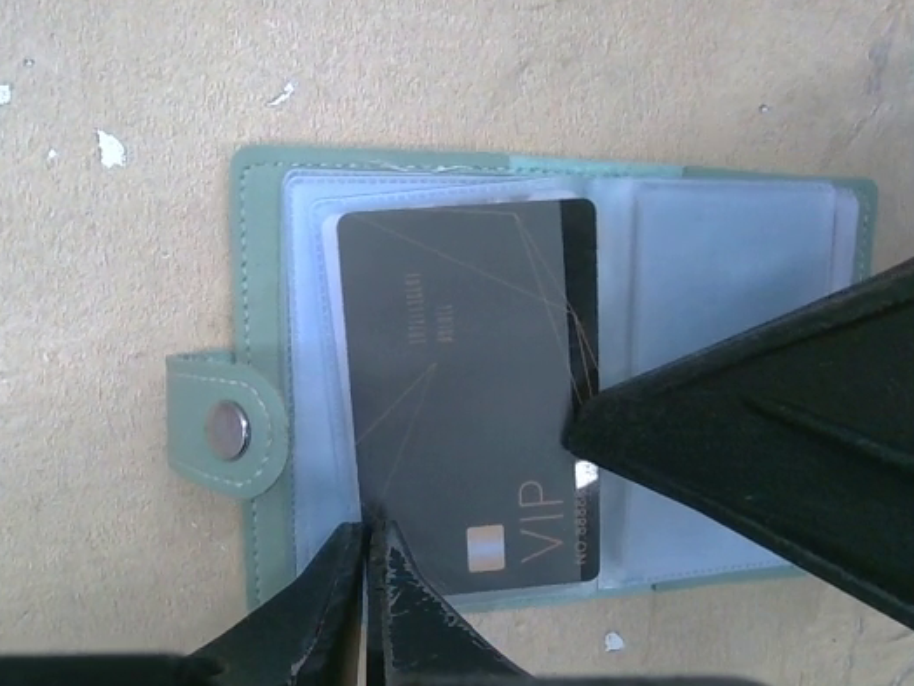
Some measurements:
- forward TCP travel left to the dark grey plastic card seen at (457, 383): 2.5 centimetres
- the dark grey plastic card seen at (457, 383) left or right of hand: right
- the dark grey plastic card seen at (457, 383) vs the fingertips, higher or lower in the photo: higher
